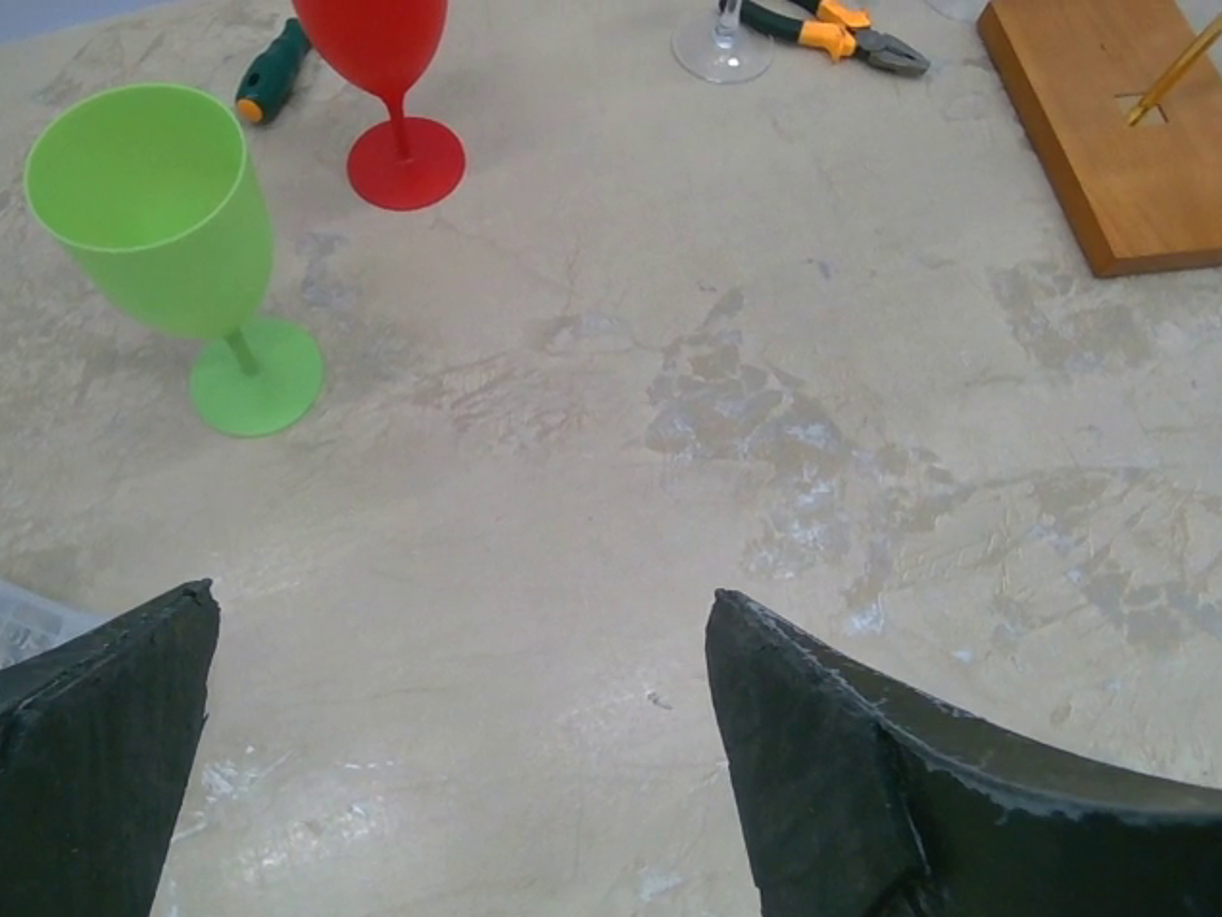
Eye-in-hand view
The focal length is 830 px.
### Suppose the left side of the image were blacked out. Would the green goblet be hidden? Return JSON.
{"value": "yes"}

### Which vertical line of a 3x3 composition grid lies farther from the green goblet: right or left? Return JSON.
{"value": "right"}

